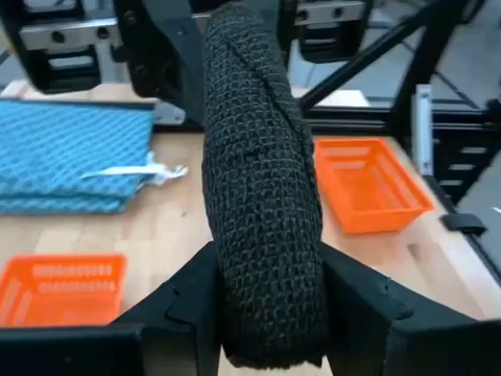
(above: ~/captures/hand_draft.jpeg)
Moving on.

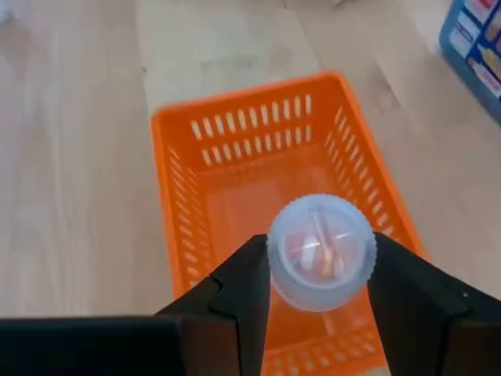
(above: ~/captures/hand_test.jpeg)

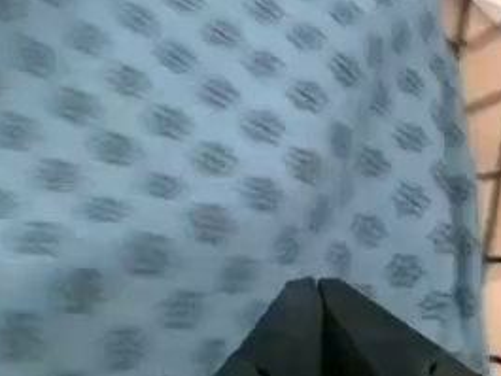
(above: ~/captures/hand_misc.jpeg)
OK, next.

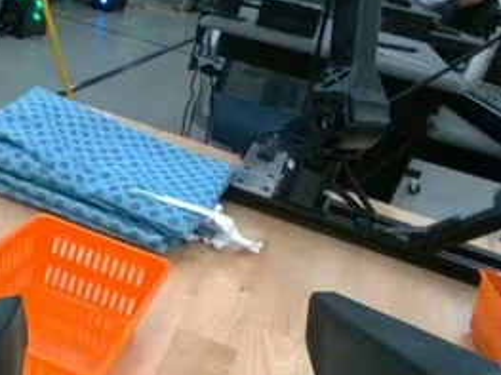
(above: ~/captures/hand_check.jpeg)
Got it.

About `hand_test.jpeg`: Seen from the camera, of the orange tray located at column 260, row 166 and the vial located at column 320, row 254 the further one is the orange tray.
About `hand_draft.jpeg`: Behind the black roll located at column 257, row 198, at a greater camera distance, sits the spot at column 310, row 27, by 12 centimeters.
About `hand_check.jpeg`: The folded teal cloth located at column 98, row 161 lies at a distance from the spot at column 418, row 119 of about 67 centimeters.
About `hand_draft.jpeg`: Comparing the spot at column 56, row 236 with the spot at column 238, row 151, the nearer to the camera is the spot at column 238, row 151.
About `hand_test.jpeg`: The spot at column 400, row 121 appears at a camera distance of 24 centimeters.
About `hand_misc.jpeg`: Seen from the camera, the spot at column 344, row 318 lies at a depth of 9 centimeters.
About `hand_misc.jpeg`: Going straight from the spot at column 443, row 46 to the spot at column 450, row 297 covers 9 centimeters.
